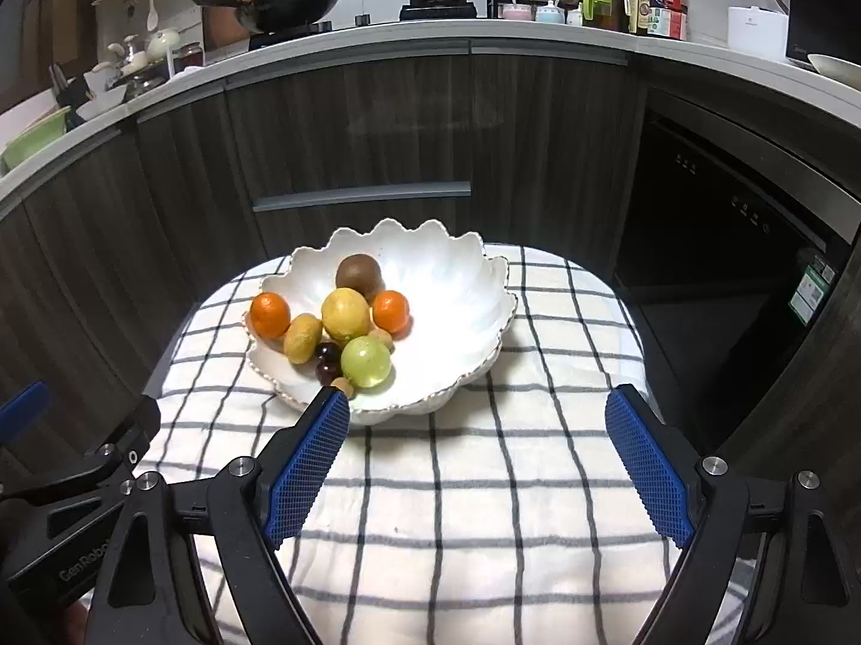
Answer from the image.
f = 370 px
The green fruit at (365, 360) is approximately 4.7 centimetres in width.
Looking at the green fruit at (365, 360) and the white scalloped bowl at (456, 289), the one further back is the white scalloped bowl.
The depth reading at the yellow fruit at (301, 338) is 32.0 centimetres.
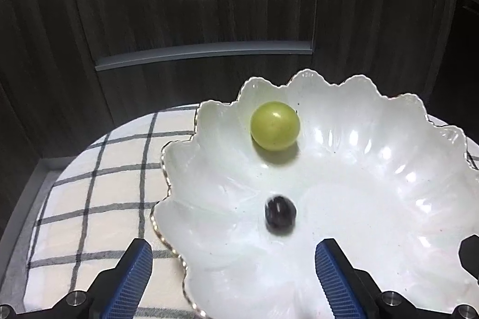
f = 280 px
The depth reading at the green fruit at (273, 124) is 25.4 centimetres.
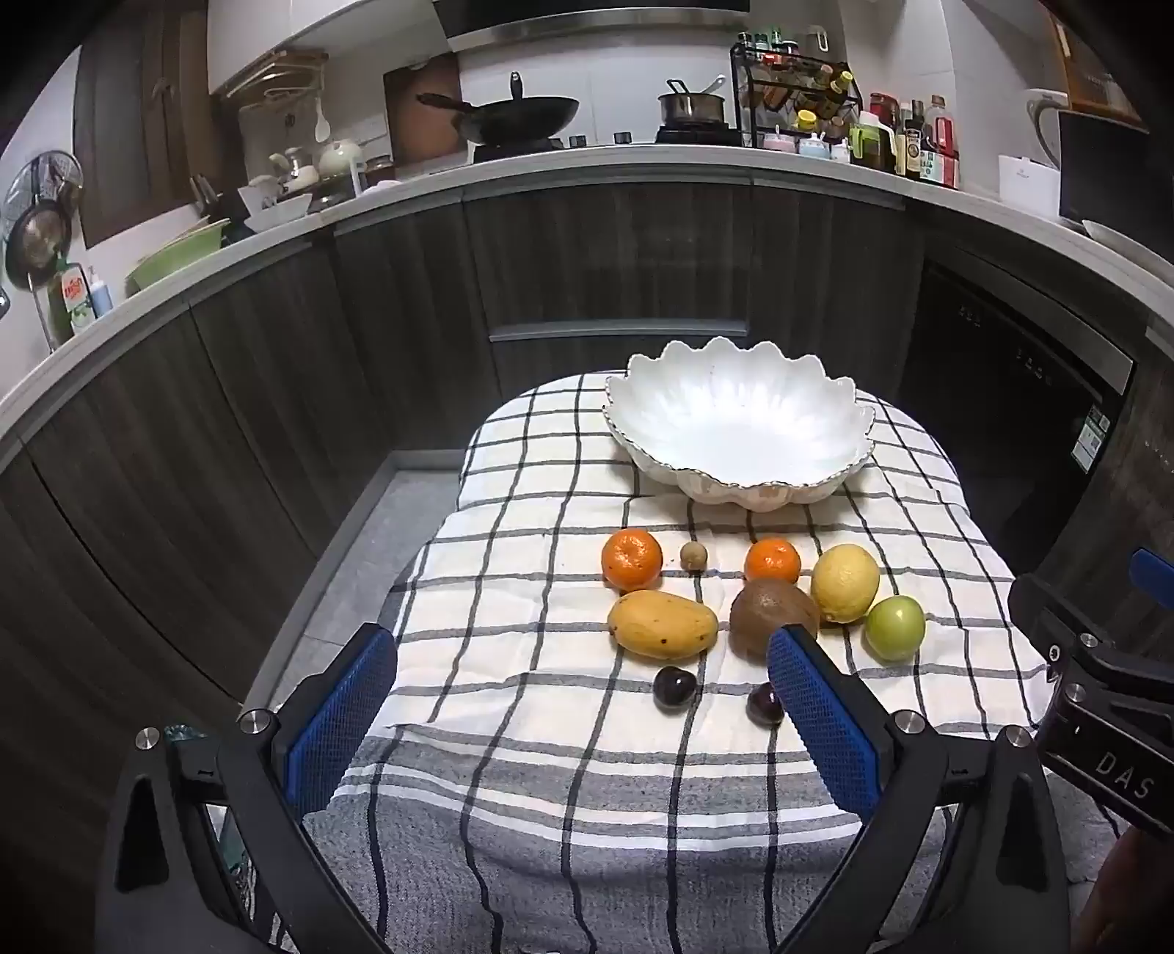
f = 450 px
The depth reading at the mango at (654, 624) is 28.5 centimetres.
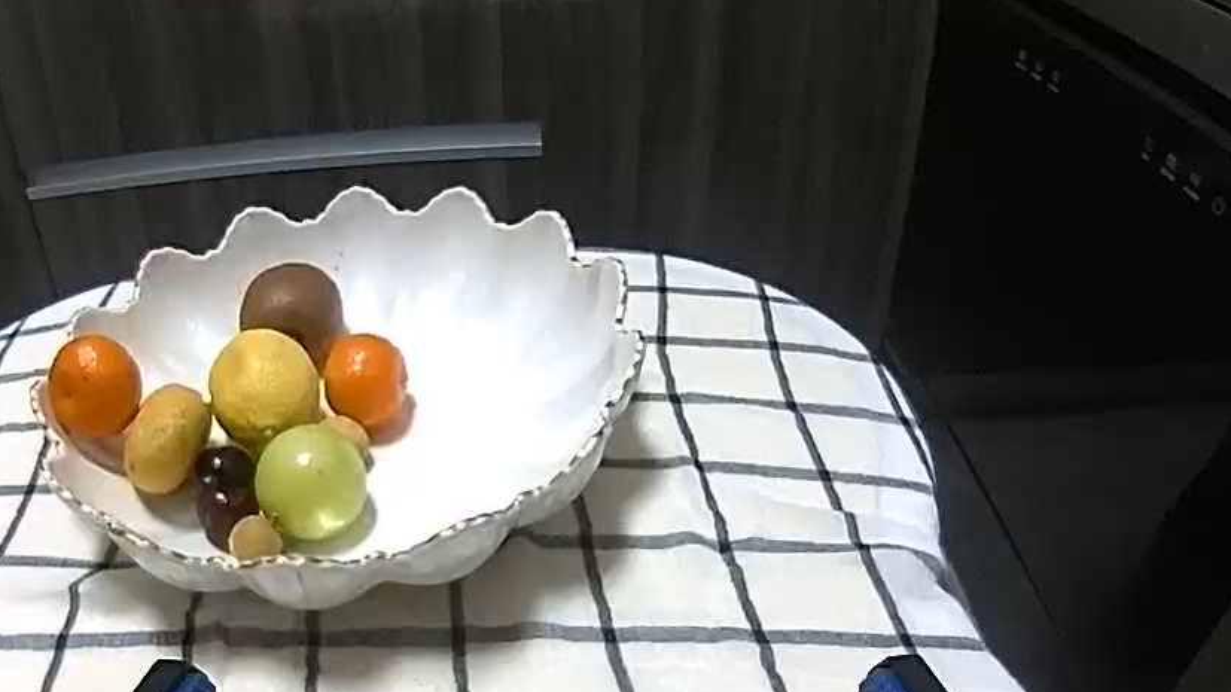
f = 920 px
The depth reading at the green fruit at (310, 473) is 37.2 centimetres.
